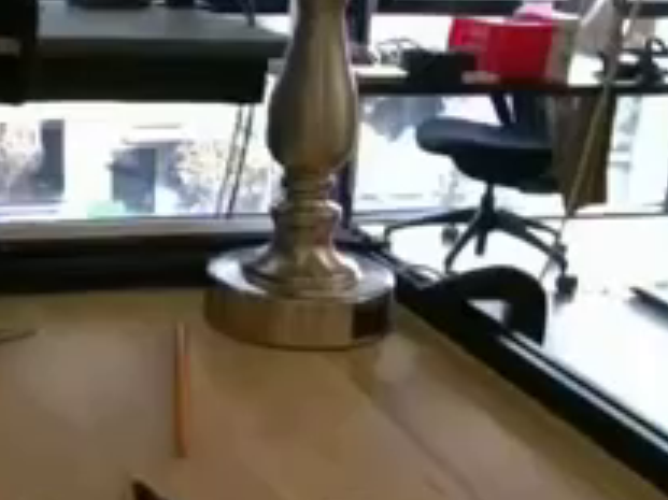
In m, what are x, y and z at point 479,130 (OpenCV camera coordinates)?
(0.434, -0.368, 3.549)

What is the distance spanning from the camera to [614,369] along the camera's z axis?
9.696 feet

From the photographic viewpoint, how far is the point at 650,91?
9.268 feet

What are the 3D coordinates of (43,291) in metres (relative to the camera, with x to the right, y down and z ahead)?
(-0.206, 0.028, 0.726)

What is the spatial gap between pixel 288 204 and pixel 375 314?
0.090 metres

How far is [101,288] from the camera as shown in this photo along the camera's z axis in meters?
0.745

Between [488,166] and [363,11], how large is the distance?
0.764 m

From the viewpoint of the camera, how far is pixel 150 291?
2.452 feet

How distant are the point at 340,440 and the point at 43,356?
192mm

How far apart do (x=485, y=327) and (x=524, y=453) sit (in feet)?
0.479

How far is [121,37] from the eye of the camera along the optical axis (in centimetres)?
106.9

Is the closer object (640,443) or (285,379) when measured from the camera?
(640,443)

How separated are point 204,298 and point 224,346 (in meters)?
0.062

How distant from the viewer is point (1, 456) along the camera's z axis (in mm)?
486

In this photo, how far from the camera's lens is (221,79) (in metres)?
1.094

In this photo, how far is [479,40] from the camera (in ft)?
8.831

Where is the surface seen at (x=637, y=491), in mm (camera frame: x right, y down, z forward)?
(141, 117, 531)

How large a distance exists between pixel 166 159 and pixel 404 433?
10.164 ft

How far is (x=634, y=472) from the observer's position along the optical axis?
550 mm
